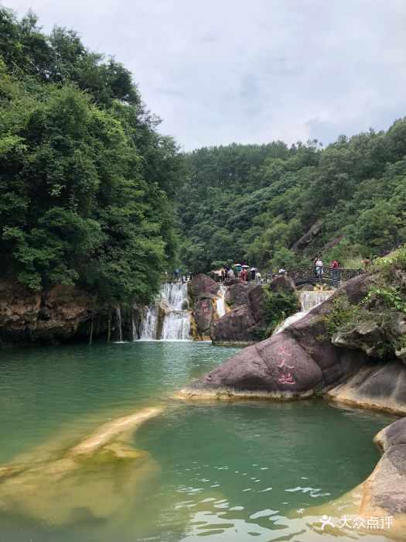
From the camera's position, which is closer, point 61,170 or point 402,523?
point 402,523

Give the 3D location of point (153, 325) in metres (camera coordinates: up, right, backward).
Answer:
(-3.42, -3.10, -26.81)

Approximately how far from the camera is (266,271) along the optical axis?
50.2 metres

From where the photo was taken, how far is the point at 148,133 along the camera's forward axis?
28000 mm

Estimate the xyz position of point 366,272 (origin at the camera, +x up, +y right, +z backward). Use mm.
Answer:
(-47, 3944, -10289)

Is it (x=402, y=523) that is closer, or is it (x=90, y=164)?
(x=402, y=523)

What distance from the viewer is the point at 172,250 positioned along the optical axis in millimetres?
27422

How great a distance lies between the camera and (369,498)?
15.0ft

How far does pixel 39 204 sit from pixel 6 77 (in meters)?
6.32

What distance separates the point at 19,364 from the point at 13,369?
1.31 meters

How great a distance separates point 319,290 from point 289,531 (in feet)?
70.7

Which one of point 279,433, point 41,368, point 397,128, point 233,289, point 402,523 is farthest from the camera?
point 397,128

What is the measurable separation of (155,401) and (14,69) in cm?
1932

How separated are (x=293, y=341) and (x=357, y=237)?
27.2m

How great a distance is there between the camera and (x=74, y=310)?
840 inches

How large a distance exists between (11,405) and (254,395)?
5.22 meters

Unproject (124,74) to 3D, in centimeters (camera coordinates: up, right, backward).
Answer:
(1268, -510, -2767)

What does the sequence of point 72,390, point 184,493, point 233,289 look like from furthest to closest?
point 233,289 → point 72,390 → point 184,493

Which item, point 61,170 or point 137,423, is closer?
point 137,423

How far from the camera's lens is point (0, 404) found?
30.0 feet

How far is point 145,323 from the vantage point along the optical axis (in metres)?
26.8

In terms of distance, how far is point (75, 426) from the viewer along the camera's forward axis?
768 centimetres

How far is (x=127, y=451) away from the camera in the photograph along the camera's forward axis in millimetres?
6309
